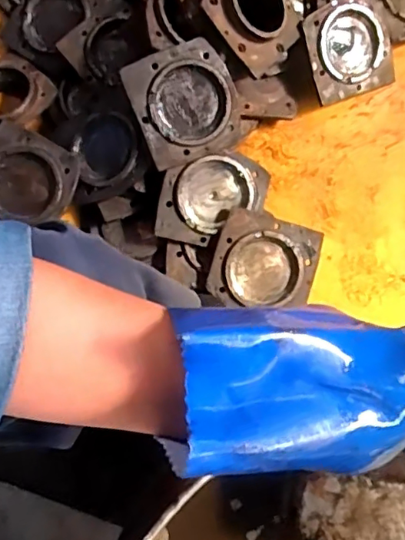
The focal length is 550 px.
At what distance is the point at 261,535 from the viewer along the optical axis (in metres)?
0.486

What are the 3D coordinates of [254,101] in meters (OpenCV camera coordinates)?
(0.090, -0.292, 0.921)

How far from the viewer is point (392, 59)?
96.5 cm

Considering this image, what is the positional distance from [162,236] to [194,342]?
62.2 centimetres

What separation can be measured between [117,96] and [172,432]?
720 mm

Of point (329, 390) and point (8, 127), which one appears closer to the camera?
point (329, 390)

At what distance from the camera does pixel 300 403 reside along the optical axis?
25.4 centimetres

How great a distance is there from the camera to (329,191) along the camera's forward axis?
0.926 m

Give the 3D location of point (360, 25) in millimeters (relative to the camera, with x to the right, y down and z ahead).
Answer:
(280, -433, 935)

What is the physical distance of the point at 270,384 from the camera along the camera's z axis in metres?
0.254

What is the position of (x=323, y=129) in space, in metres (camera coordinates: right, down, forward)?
(0.219, -0.254, 0.964)

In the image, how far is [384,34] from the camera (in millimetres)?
954

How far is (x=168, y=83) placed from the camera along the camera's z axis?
83.9cm

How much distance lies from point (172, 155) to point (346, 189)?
30.7 centimetres

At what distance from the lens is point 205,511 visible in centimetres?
48.8

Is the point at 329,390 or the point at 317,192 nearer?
the point at 329,390

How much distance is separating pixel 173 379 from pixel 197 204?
1.963 ft

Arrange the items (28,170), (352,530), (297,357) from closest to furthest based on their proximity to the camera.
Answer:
(297,357) < (352,530) < (28,170)

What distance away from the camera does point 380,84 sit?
96.1 centimetres

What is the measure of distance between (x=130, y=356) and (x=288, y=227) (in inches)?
24.19

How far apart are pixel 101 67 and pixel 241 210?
1.253 feet

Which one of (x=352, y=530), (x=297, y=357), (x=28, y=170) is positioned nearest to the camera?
(x=297, y=357)

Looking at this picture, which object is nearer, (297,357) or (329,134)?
(297,357)
